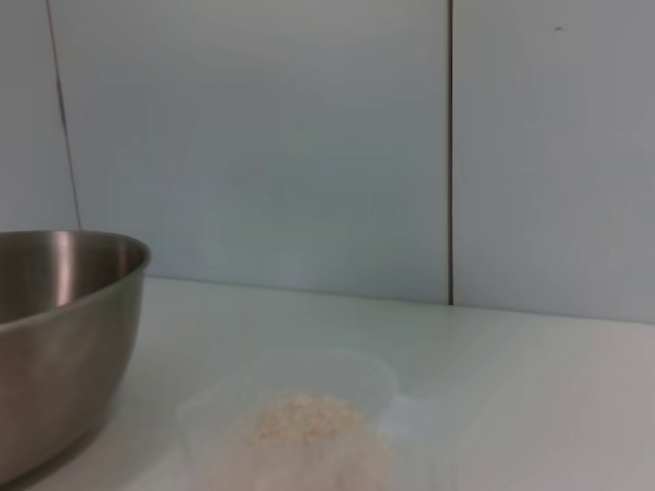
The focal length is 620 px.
Is the bowl at (51, 339) farther from the camera than the surface at (357, 316)?
no

Let me know the depth of the surface at (281, 329). Report lengths in inches.
18.8 inches

how far away is the bowl at (51, 339) from the surface at (91, 397)
Report lengths in inches.
1.9 inches

How much farther off is the surface at (1, 303) than the surface at (91, 397) in inches?
4.2 inches

Say whether the surface at (468, 125) sits closer to the lens than the surface at (168, 185) does.
yes

